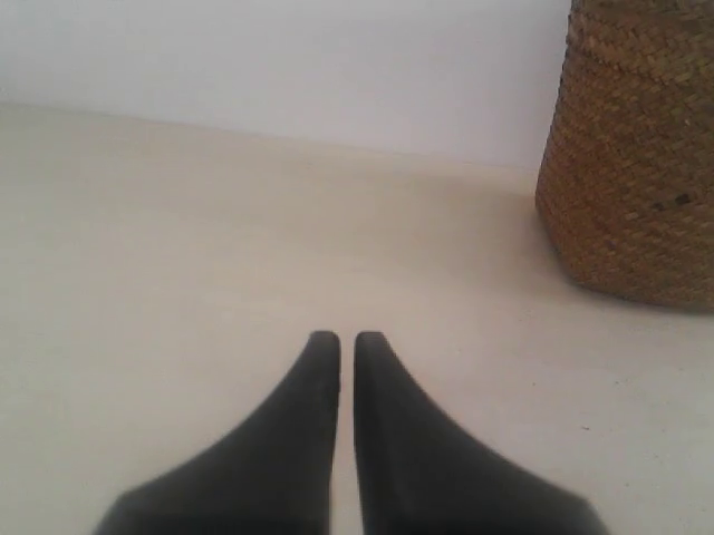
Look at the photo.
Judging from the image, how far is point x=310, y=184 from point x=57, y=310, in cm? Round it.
28 centimetres.
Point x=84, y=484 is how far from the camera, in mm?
280 millimetres.
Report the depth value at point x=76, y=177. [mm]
540 millimetres.
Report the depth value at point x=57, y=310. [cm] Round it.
38 centimetres.
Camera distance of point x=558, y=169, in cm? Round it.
49 centimetres.
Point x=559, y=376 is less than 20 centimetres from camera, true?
No.
